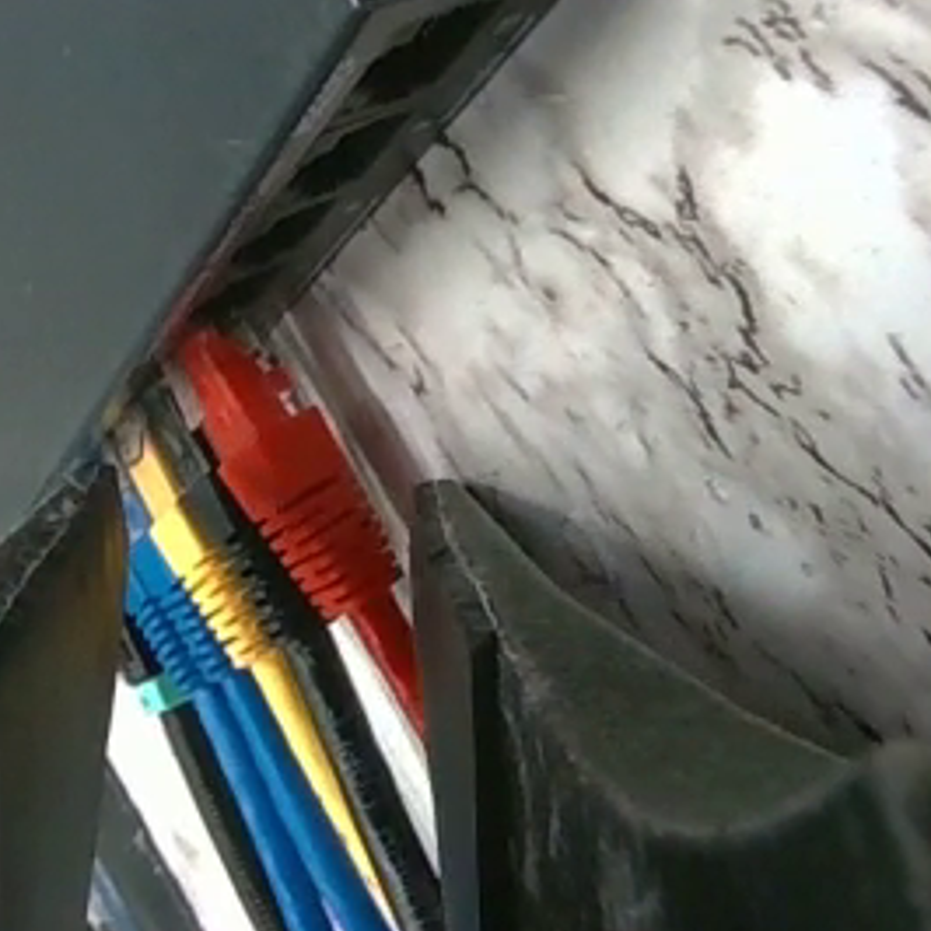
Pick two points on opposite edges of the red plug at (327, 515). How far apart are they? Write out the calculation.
Actual span ~ 1.1 cm
Edge pixels: (278, 552), (362, 490)
Span in pixels = sqrt((362 - 278)**2 + (552 - 490)**2) = 104 px
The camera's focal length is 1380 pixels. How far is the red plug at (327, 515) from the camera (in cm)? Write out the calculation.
Depth = focal length * actual span / span in pixels = 1380 * 1.1 / 104 = 14.6 cm
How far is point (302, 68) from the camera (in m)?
0.09
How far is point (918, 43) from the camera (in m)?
0.08
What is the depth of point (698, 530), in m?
0.12
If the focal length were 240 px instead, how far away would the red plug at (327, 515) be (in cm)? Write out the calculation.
Depth = focal length * actual span / span in pixels = 240 * 1.1 / 104 = 2.5 cm
